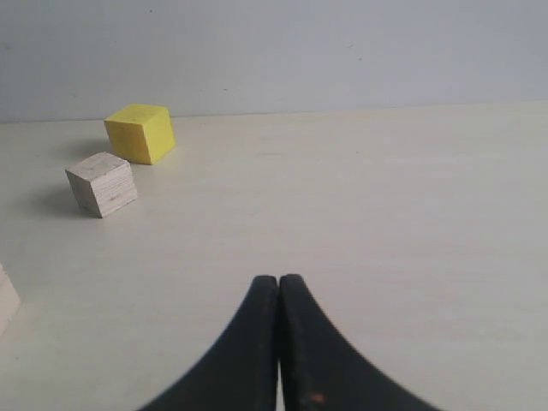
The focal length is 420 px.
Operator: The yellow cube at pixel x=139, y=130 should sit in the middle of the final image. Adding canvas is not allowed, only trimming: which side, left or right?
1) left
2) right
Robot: 2
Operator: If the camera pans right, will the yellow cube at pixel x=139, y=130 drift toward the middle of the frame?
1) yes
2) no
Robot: 2
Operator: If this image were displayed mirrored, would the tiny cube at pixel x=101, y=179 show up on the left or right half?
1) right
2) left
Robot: 1
